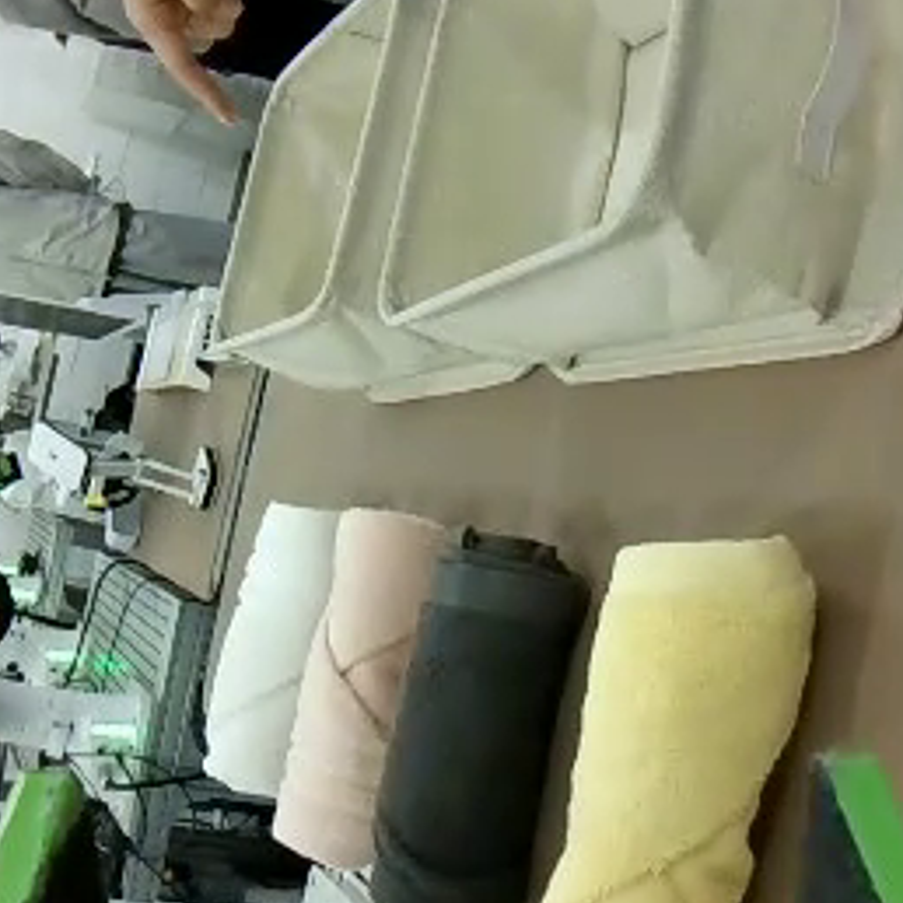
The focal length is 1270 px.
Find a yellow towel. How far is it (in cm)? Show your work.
Location: (673, 806)
Edge pixels: (569, 795), (750, 835)
Apparent span = sqrt((750 - 569)^2 + (835 - 795)^2) = 185 px
True span ≈ 7.0 cm
Distance = focal length * true span / apparent span = 1270 * 7.0 / 185 = 48.1 cm
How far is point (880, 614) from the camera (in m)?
0.459
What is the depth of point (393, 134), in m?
0.702
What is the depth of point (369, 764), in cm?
73.3
